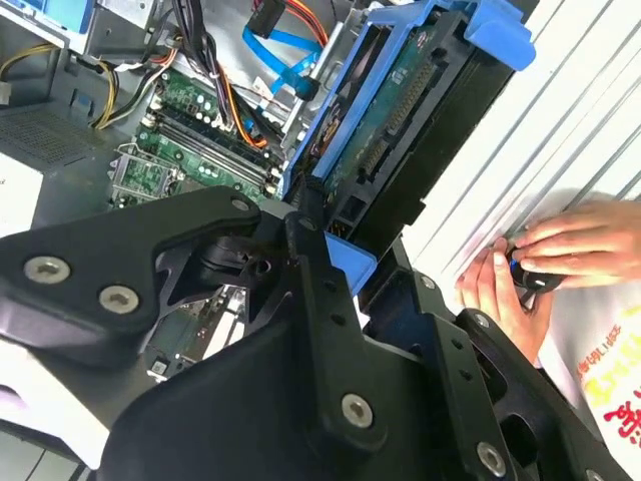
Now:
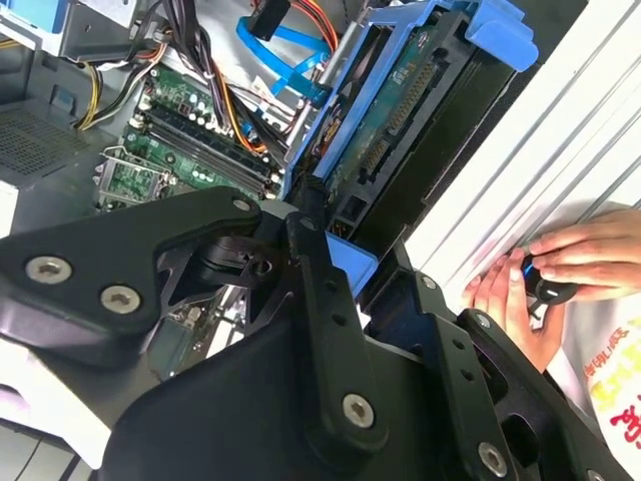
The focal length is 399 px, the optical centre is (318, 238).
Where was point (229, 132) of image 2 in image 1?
[233, 130]
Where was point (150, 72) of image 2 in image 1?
[161, 76]
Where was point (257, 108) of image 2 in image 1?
[258, 106]
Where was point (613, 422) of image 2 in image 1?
[607, 418]
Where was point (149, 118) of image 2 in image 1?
[160, 117]
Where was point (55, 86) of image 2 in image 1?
[75, 90]
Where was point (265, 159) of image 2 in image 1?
[266, 155]
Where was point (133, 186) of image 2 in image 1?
[144, 182]
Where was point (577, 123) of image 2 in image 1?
[556, 120]
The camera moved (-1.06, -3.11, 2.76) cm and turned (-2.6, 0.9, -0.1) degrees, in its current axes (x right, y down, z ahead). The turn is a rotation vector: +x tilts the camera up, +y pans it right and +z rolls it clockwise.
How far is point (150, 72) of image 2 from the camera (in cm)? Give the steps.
Same point in image 1: (161, 76)
Lens distortion: small
With the camera's turn undone = (161, 76) rotated by (2.6, -0.9, 0.1) degrees = (151, 53)
Disparity in y = 53 - 72 = -19 px
Pixels from centre = 53 - 238 = -185 px
Depth = (focal length × move down - pixels from centre × move ahead) / disparity = (399 × (-3.11) - (-185) × 2.76) / (-19) = (-1240.89 - (-510.6)) / (-19) = -730.29 / (-19) = 38.4 cm
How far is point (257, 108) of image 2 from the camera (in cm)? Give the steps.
Same point in image 1: (258, 106)
Lens distortion: small
With the camera's turn undone = (258, 106) rotated by (2.6, -0.9, 0.1) degrees = (251, 85)
Disparity in y = 85 - 108 = -23 px
Pixels from centre = 85 - 238 = -153 px
Depth = (focal length × move down - pixels from centre × move ahead) / disparity = (399 × (-3.11) - (-153) × 2.76) / (-23) = (-1240.89 - (-422.28)) / (-23) = -818.61 / (-23) = 35.6 cm
